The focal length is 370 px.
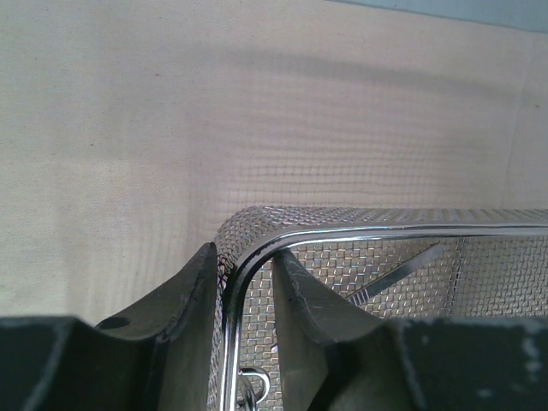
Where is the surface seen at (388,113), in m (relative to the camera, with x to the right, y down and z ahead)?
(0.064, -0.052, 0.211)

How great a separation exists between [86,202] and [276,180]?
0.09 m

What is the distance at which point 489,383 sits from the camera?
31mm

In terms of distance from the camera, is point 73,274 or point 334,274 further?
point 334,274

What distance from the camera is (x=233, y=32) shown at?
170 millimetres

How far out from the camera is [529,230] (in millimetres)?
170

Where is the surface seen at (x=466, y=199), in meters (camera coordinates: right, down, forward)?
(0.124, -0.004, 0.247)

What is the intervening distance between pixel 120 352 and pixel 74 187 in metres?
0.14

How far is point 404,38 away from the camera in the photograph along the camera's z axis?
20.4 cm

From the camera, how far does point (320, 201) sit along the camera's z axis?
0.21 m

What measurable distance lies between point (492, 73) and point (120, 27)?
214 mm

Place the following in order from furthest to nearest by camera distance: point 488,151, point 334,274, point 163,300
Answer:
point 488,151 → point 334,274 → point 163,300

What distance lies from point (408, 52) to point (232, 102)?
0.343 feet

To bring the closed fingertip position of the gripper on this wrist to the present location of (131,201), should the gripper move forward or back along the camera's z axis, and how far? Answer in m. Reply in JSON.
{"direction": "forward", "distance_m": 0.021}

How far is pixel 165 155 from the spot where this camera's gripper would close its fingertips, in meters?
0.06

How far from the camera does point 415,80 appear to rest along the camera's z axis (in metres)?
0.21

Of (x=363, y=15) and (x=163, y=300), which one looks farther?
(x=363, y=15)

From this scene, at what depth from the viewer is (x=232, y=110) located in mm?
178

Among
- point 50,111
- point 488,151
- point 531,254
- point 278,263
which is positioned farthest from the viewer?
point 531,254

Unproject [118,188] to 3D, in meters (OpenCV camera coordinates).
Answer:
(-0.072, -0.008, 0.166)

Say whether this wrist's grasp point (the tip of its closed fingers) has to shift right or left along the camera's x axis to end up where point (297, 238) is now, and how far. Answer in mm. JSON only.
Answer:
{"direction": "right", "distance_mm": 20}

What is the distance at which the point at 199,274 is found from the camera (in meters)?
0.10

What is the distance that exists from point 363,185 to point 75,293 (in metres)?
0.16

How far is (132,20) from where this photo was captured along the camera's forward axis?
0.505ft

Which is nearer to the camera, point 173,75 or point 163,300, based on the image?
point 163,300

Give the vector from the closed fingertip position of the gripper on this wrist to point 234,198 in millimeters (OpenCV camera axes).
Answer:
(-9, -22, 39)

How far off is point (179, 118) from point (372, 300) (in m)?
0.16
